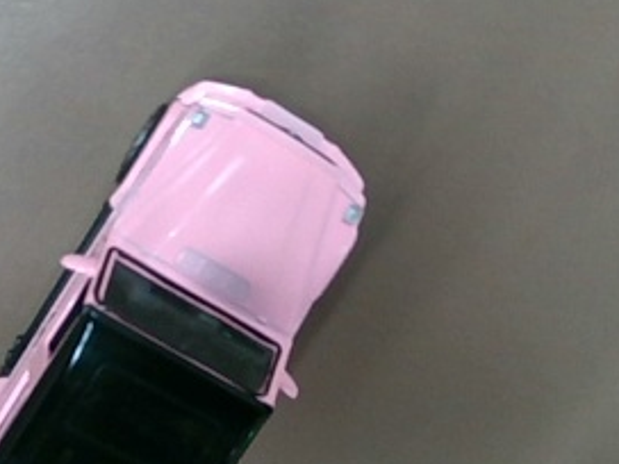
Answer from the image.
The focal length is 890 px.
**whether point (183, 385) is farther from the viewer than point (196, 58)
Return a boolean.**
False

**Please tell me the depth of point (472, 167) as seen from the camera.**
The image puts point (472, 167) at a depth of 221mm.

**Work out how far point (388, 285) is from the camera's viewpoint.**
The camera is separated from point (388, 285) by 224mm.

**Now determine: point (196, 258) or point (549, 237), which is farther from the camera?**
As for point (196, 258) and point (549, 237), the farther away is point (549, 237).

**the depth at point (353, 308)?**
Point (353, 308) has a depth from the camera of 223mm.

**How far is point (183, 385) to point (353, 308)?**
Measured point to point, point (183, 385) and point (353, 308) are 64mm apart.

